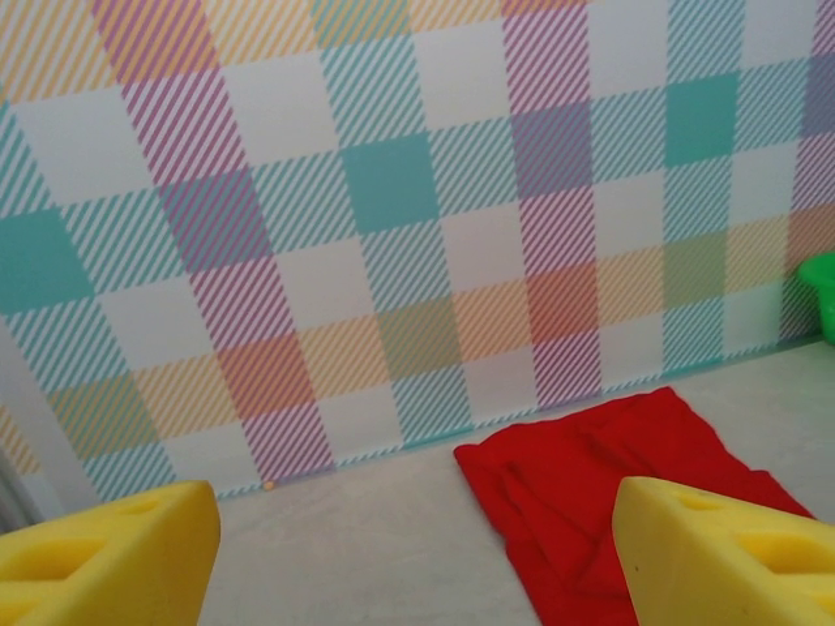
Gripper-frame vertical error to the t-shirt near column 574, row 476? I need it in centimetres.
It's 28.1 cm down in the gripper's frame.

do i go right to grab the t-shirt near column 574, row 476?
Yes

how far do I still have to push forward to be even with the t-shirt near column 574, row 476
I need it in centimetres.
Around 30.2 cm to go.

